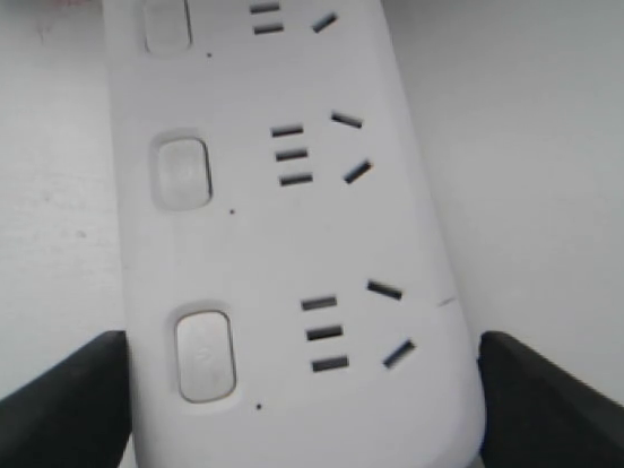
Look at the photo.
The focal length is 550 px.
Which way, up or down in its own camera frame, should the end effector shift to point directly at the switch at x=205, y=353?
(A) up (B) down
(A) up

What's the left-right separation from the fingertips to the switch at x=205, y=353?
(A) right by 21 millimetres (B) left by 21 millimetres
(B) left by 21 millimetres

